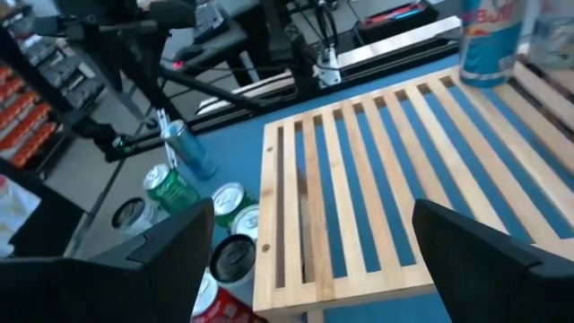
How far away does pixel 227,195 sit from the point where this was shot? about 16.1 in
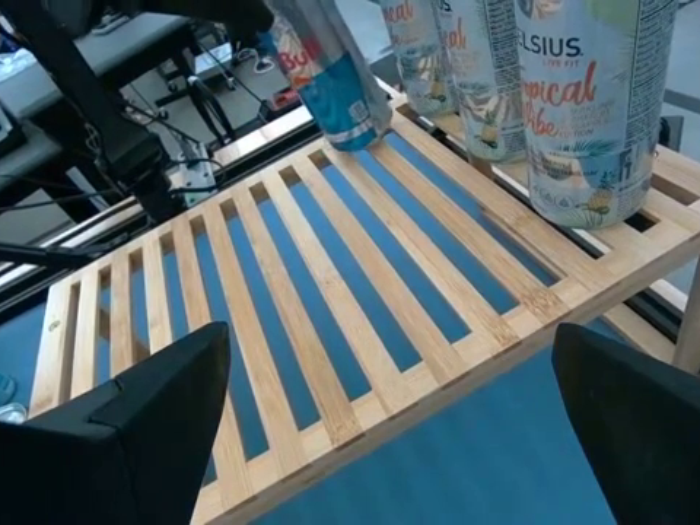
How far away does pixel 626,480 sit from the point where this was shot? about 3.2 in
